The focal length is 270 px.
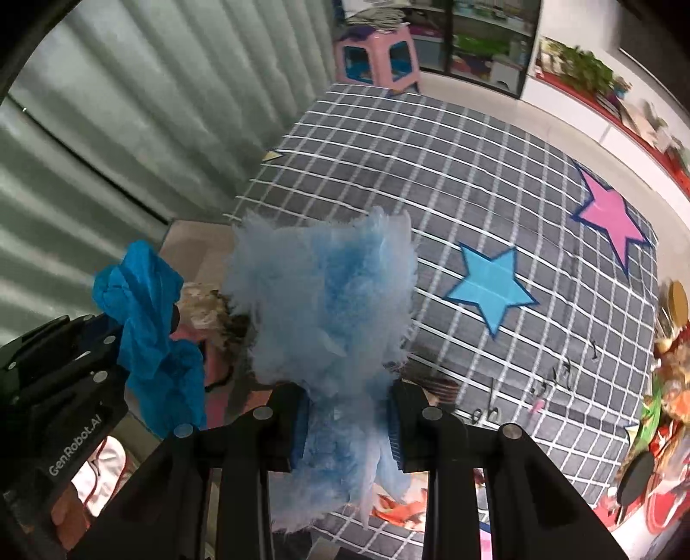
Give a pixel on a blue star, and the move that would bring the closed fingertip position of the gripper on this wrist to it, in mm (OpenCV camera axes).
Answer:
(492,284), offset (187, -49, 181)

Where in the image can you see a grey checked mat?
(453, 181)

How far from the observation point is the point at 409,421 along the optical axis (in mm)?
78

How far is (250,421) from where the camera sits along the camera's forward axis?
0.073 m

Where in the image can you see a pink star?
(613, 216)

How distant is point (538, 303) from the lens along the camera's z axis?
11.43 inches

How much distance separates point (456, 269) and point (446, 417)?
283 mm

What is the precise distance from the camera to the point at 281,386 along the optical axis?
0.095 metres

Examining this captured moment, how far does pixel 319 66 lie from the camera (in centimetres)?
95.1

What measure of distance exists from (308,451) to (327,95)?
61.4cm

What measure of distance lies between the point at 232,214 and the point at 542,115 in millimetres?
1703

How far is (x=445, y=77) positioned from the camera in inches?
44.39

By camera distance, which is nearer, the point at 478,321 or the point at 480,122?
the point at 478,321

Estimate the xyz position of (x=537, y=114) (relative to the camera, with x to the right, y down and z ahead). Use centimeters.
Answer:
(109.8, -103.8, 97.0)

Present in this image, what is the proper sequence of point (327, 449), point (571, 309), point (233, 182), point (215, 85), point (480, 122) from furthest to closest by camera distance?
point (233, 182)
point (215, 85)
point (480, 122)
point (571, 309)
point (327, 449)

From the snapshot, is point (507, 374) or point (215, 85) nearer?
point (507, 374)

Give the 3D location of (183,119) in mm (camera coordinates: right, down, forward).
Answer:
(-524, -558, 587)

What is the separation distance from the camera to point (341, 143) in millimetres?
411

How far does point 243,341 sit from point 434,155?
15.45 inches

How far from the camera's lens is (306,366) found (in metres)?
0.098
